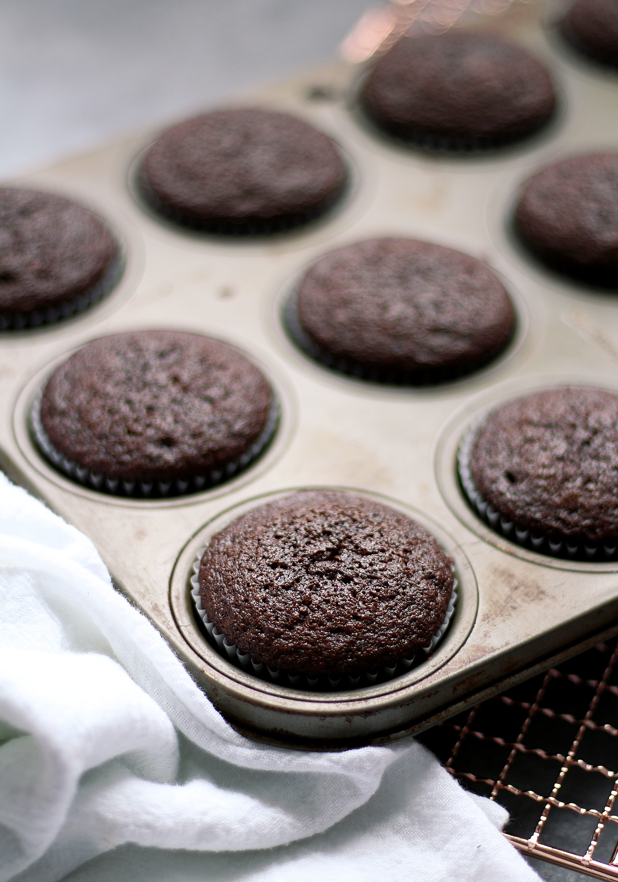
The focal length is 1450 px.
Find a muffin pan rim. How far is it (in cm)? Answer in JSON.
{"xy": [328, 698], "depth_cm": 35.3}
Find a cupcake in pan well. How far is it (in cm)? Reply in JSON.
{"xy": [326, 586], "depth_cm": 36.7}
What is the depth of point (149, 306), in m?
0.457
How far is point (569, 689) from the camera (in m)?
0.388
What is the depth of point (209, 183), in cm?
49.0
